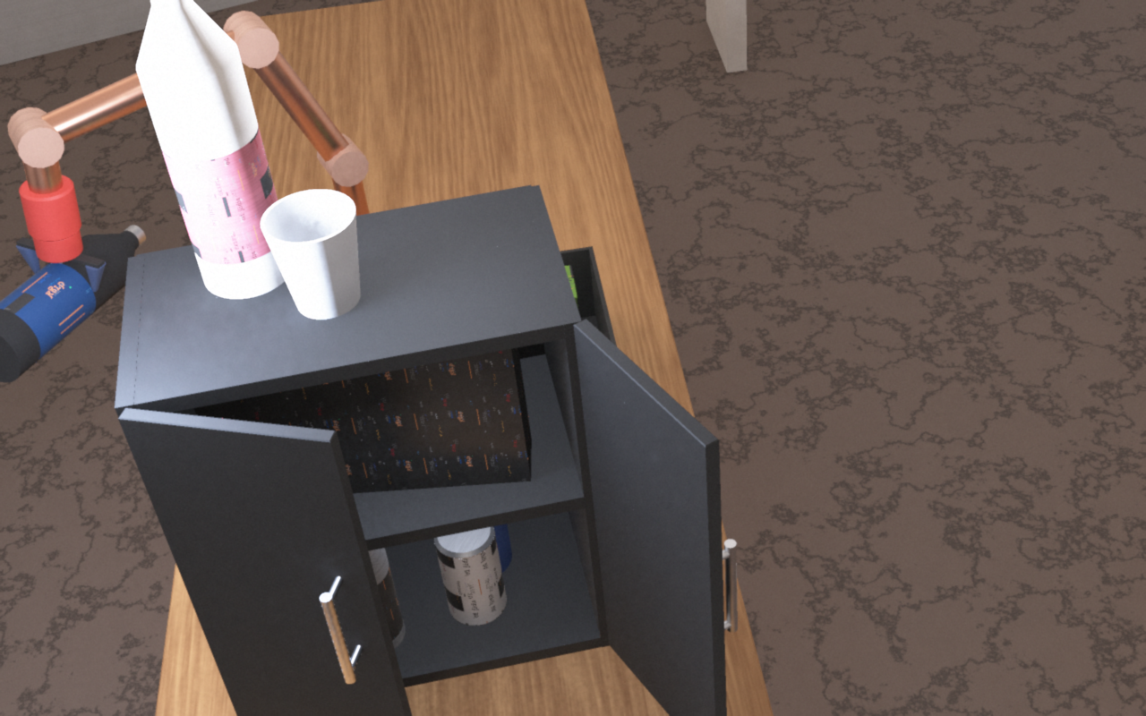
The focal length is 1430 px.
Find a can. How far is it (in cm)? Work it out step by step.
Position in the image: (472, 575)
Opposite edges: (444, 584), (501, 572)
Size in the image = sqrt((501 - 444)^2 + (584 - 572)^2) = 58 px
Actual size ≈ 6.3 cm
Distance = focal length * actual size / size in the image = 1430 * 6.3 / 58 = 155.3 cm
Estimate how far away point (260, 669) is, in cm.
146.0
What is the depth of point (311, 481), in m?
1.243
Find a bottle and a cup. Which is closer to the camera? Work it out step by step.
Bottle: pixel (60, 301), depth ≈ 187.6 cm
Cup: pixel (320, 262), depth ≈ 127.7 cm
Compare the depths: 127.7 < 187.6
Closer to the camera: cup
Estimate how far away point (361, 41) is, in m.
2.734
